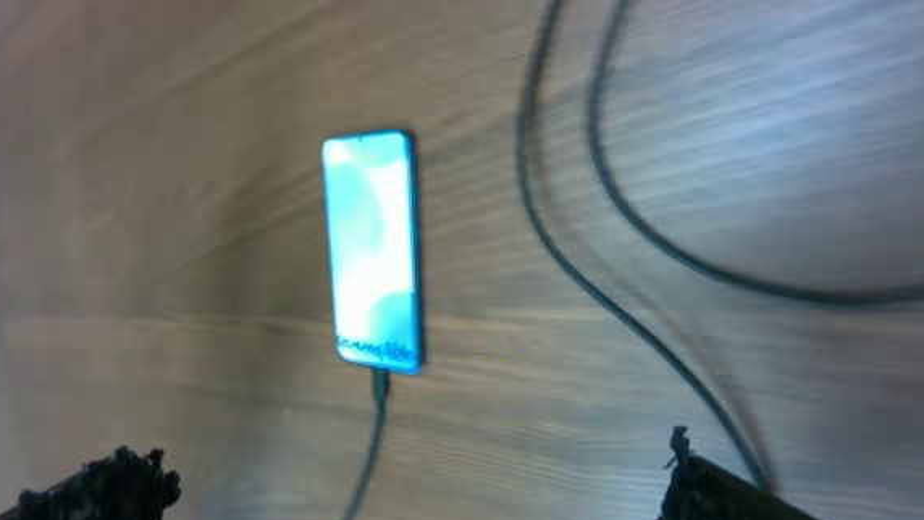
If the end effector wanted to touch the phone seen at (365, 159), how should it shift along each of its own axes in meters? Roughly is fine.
left by 0.04 / up by 0.01 / forward by 0.28
